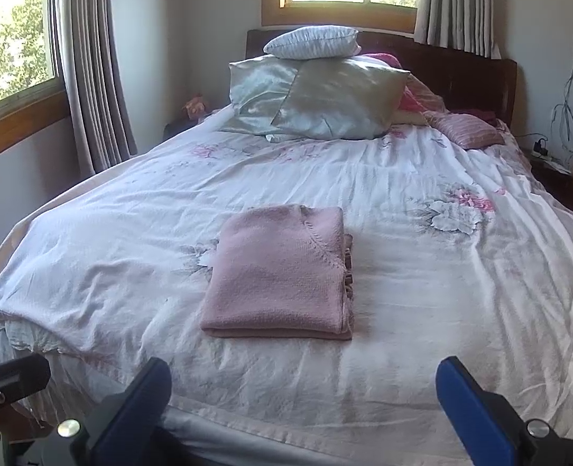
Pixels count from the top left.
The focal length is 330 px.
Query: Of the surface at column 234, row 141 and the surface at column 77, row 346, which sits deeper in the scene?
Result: The surface at column 234, row 141.
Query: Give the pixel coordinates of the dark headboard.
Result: column 461, row 65
